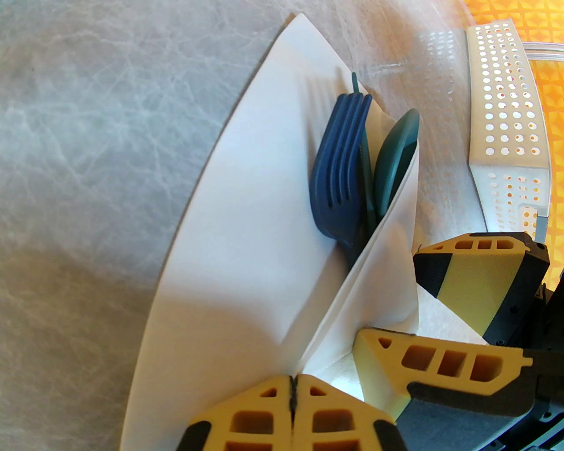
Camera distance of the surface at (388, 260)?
0.106 meters
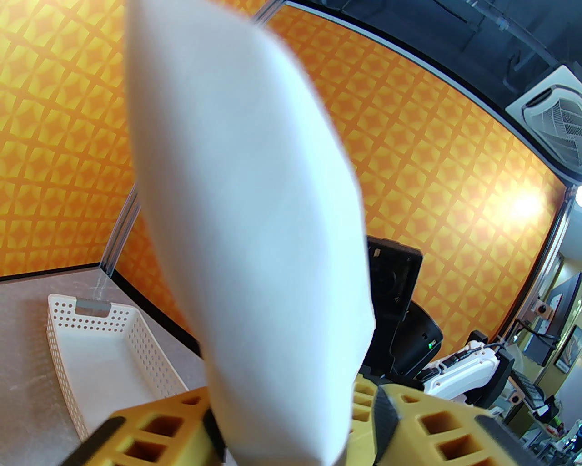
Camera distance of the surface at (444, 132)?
0.636 meters
